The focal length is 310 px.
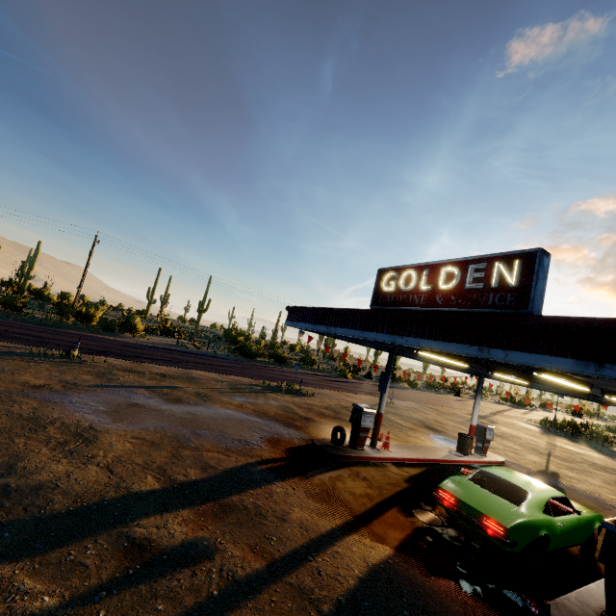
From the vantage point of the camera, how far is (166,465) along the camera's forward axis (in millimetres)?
7188

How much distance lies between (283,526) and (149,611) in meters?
2.73

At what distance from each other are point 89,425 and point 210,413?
4248 millimetres

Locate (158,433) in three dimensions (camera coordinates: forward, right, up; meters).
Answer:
(8.89, -4.32, -3.63)

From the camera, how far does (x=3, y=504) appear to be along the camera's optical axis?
4.80 meters

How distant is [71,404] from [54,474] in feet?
14.5

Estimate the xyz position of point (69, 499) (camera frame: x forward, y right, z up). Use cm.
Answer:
(529, -409, -328)

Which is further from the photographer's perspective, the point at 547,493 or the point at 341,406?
the point at 341,406

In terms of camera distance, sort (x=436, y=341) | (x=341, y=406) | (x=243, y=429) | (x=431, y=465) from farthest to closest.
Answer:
(x=341, y=406) > (x=431, y=465) > (x=243, y=429) > (x=436, y=341)

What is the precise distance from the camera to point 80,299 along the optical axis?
198 feet

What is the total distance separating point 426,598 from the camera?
16.3ft

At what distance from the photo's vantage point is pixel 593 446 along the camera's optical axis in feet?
94.1

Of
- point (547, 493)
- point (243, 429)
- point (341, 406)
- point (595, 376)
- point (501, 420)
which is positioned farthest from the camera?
point (501, 420)

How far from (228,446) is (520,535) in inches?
289

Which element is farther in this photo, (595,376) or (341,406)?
(341,406)

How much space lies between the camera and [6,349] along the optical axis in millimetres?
13531

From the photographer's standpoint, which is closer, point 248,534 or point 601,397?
point 248,534

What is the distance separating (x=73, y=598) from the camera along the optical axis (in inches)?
144

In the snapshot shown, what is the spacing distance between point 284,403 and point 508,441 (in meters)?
16.8

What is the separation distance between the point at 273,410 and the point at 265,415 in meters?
1.15

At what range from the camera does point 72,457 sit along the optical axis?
661 centimetres

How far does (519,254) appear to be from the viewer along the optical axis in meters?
7.42

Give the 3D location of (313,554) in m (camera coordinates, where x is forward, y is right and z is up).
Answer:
(5.35, 0.09, -4.29)
